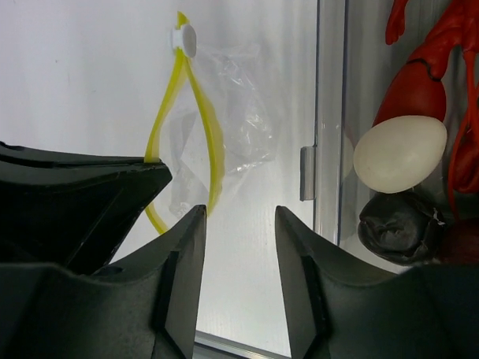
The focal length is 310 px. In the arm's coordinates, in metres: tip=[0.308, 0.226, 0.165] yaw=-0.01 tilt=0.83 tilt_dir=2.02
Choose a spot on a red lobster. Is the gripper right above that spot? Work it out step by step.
Red lobster: pixel (416, 91)
Where the gripper would land: (313, 173)
Offset right in the image ≈ 0.077 m
Offset up in the image ≈ 0.065 m
Image right, in the arm's axes = (cos(yaw), sin(yaw)) = (cos(-0.01), sin(-0.01)) = (1.000, -0.010)
Image up, in the arm's axes = (-sin(yaw), cos(yaw)) = (0.010, 1.000)
Move = offset right × image right + offset up × image up = 0.077 × (1.000, -0.010) + 0.065 × (0.010, 1.000) = (0.078, 0.064) m
Target = tip + move = (0.308, 0.226) + (0.078, 0.064) = (0.386, 0.290) m
Length of the move = √(0.078² + 0.064²) = 0.101 m
Lined up (within 0.02 m)? 0.101 ≥ 0.02, so no
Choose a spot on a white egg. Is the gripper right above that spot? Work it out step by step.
White egg: pixel (396, 154)
Where the gripper would land: (313, 173)
Offset right in the image ≈ 0.067 m
Offset up in the image ≈ 0.024 m
Image right, in the arm's axes = (cos(yaw), sin(yaw)) = (cos(-0.01), sin(-0.01)) = (1.000, -0.010)
Image up, in the arm's axes = (-sin(yaw), cos(yaw)) = (0.010, 1.000)
Move = offset right × image right + offset up × image up = 0.067 × (1.000, -0.010) + 0.024 × (0.010, 1.000) = (0.067, 0.023) m
Target = tip + move = (0.308, 0.226) + (0.067, 0.023) = (0.375, 0.249) m
Length of the move = √(0.067² + 0.023²) = 0.071 m
Lined up (within 0.02 m)? 0.071 ≥ 0.02, so no
